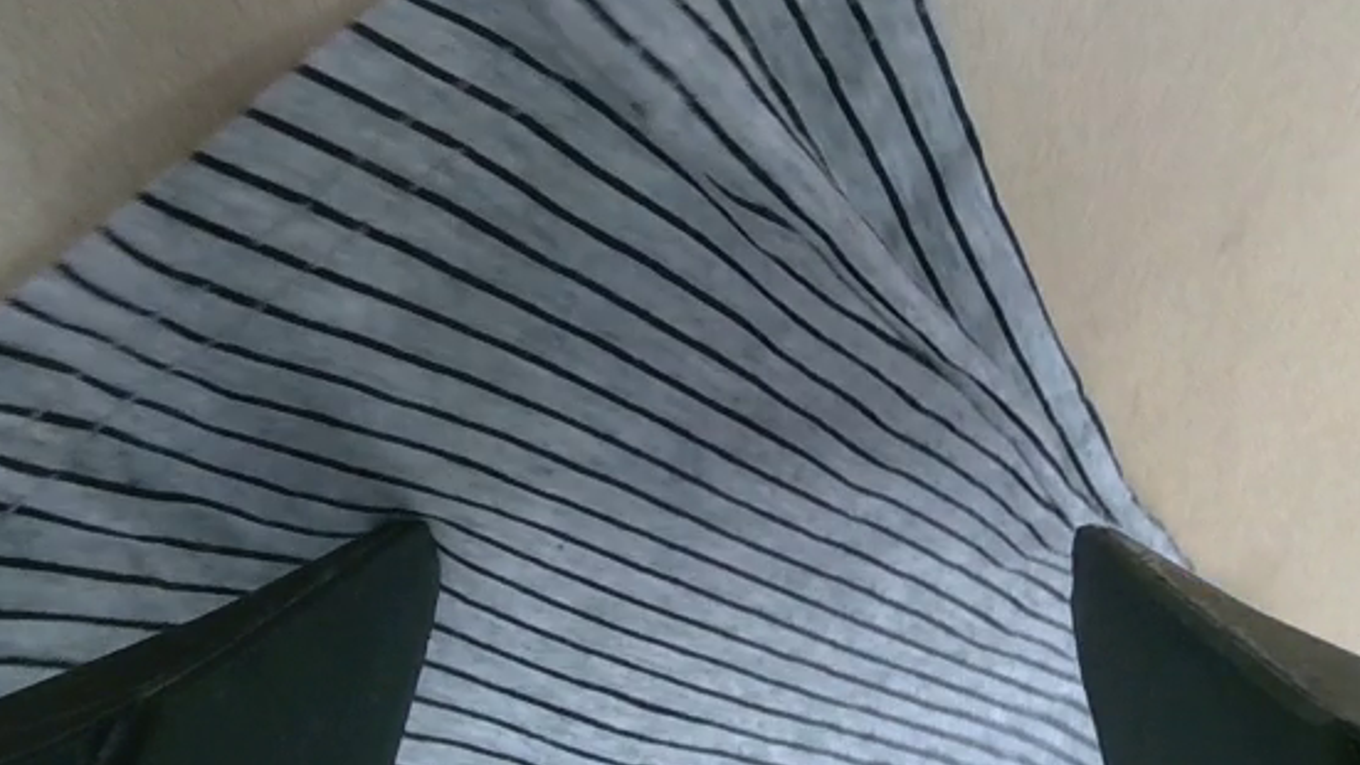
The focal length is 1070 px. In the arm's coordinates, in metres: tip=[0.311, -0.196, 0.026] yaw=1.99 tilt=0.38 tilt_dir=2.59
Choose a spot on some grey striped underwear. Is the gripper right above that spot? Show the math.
Grey striped underwear: at (573, 292)
Spot straight below the gripper: (716, 463)
Gap right in the image ≈ -0.018 m
Gap up in the image ≈ 0.034 m
Image right, in the arm's axes = (cos(yaw), sin(yaw)) = (cos(1.99), sin(1.99)) = (-0.407, 0.913)
Image up, in the arm's axes = (-sin(yaw), cos(yaw)) = (-0.913, -0.407)
Move = gap right × image right + gap up × image up = -0.018 × (-0.407, 0.913) + 0.034 × (-0.913, -0.407) = (-0.024, -0.030) m
Target = tip + move = (0.311, -0.196) + (-0.024, -0.030) = (0.287, -0.226) m
Distance to move = √((-0.024)² + (-0.030)²) = 0.038 m
Lined up (within 0.02 m)? 0.038 ≥ 0.02, so no
